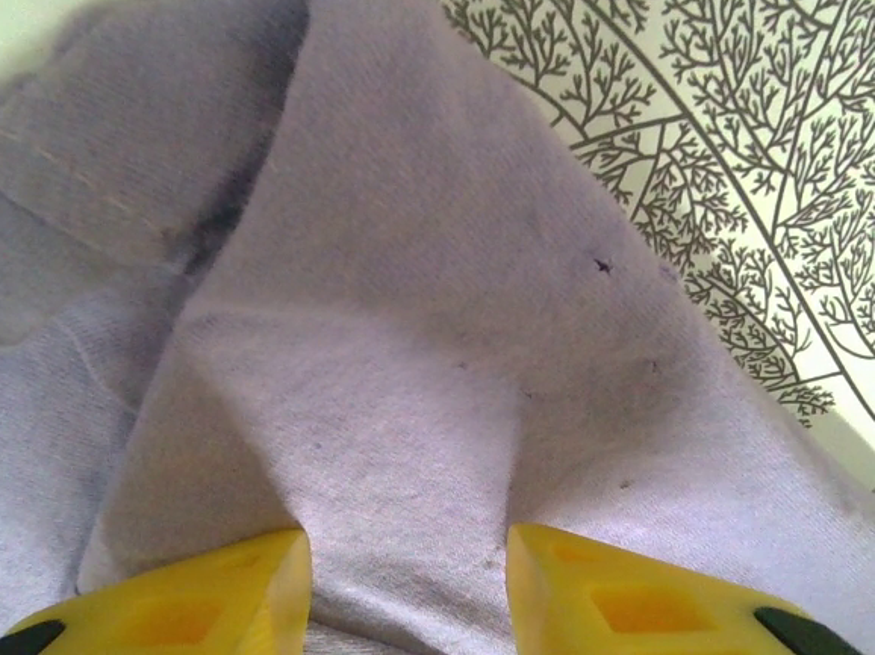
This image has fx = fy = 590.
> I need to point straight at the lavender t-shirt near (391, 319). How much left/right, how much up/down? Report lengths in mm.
2 mm left; 41 mm up
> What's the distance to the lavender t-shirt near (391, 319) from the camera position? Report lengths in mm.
Approx. 74 mm
